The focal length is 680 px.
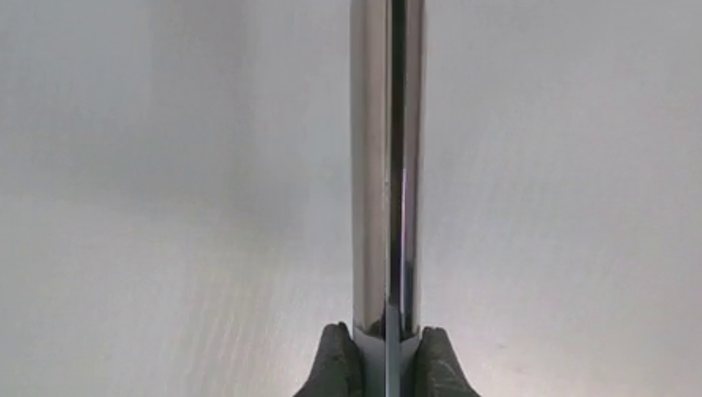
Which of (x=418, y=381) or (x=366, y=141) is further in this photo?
(x=366, y=141)

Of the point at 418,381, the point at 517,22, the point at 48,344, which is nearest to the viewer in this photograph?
the point at 418,381

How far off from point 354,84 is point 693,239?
103 millimetres

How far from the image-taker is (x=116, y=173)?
0.611 ft

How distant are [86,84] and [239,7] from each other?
4.4 cm

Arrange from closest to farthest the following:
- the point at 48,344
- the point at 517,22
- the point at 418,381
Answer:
the point at 418,381
the point at 517,22
the point at 48,344

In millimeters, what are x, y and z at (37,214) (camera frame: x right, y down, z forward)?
(-84, 5, 189)

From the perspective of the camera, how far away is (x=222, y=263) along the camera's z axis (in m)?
0.190

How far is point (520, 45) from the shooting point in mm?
176

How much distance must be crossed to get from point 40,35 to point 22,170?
3.5 cm

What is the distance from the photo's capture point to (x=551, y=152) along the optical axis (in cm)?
18.1

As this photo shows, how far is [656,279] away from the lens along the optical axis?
186 millimetres

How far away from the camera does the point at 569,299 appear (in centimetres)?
18.8

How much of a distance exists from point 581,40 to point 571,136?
0.081ft

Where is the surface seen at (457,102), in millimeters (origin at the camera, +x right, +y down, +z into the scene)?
(28, -25, 180)

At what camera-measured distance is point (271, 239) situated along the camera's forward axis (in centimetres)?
18.8

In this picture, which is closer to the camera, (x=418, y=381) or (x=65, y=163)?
(x=418, y=381)

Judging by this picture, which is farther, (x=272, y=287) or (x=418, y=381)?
(x=272, y=287)

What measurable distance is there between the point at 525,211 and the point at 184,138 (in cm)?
9.3

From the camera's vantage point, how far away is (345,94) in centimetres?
18.0

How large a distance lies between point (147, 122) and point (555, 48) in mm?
108

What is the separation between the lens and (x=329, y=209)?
186 mm

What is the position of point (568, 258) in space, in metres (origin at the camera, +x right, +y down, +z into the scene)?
(0.061, 0.017, 0.186)
